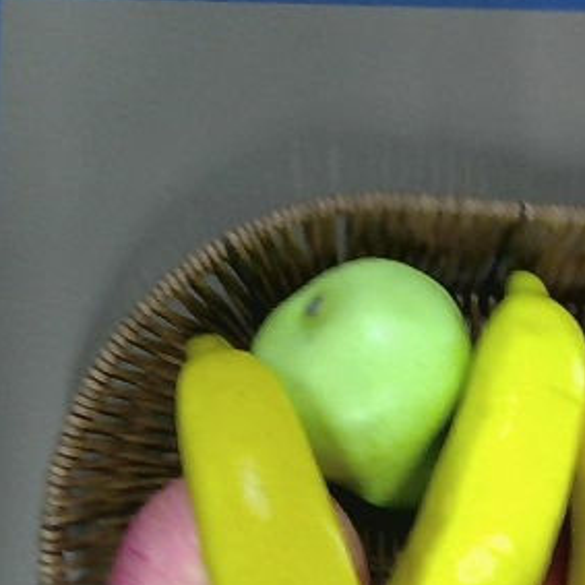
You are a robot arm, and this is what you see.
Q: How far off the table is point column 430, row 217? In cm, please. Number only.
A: 7
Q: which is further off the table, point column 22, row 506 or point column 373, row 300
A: point column 373, row 300
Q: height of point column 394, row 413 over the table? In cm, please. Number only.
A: 9
